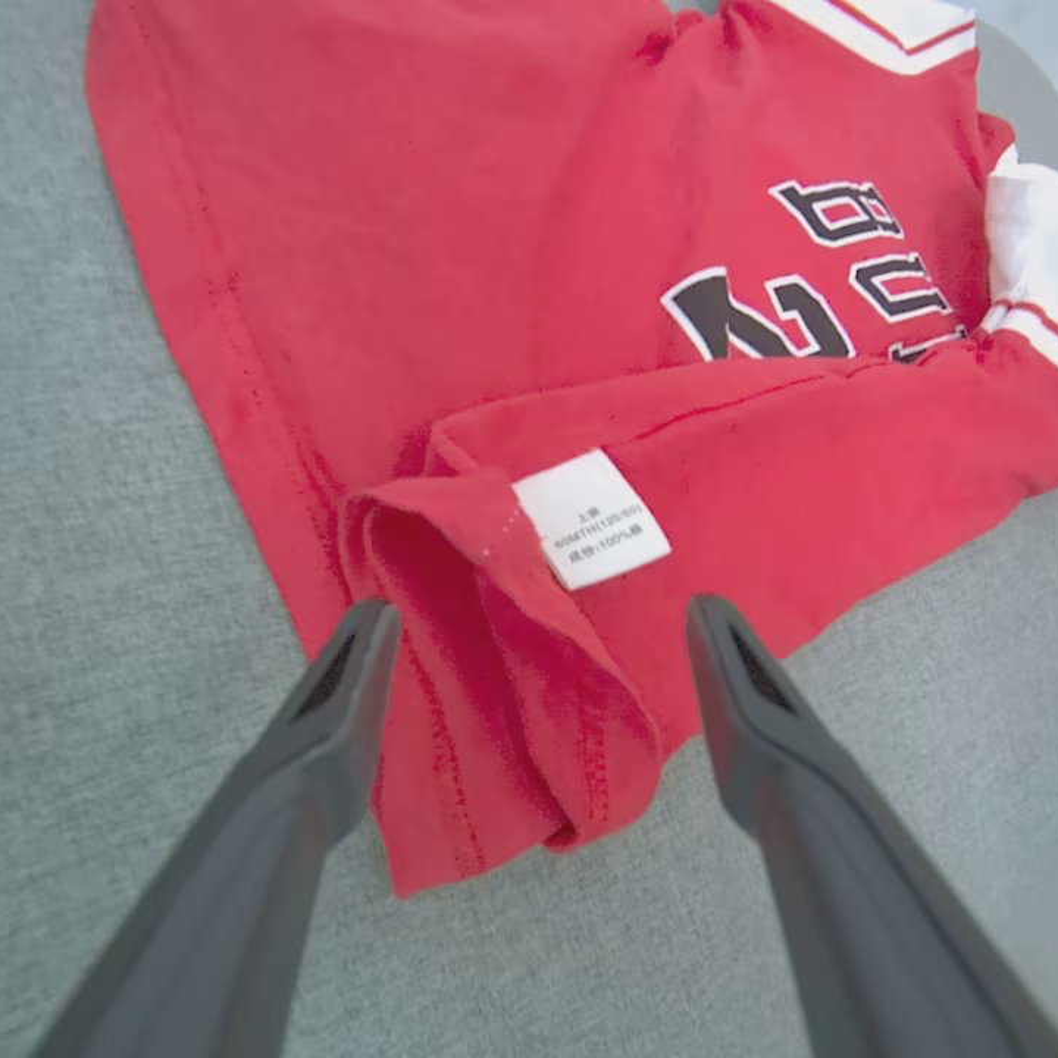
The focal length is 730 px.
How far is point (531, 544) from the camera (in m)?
0.14
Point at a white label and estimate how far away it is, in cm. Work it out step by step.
Location: (594, 523)
Endpoints: (564, 463), (619, 573)
Apparent size = √((619 − 564)² + (573 − 463)²) = 123 px
Actual size ≈ 2.7 cm
Distance = focal length × actual size / apparent size = 730 × 2.7 / 123 = 16.0 cm
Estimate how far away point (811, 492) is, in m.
0.20
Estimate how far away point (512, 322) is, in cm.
18.5
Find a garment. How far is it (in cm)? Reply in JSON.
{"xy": [542, 232], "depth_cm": 19.5}
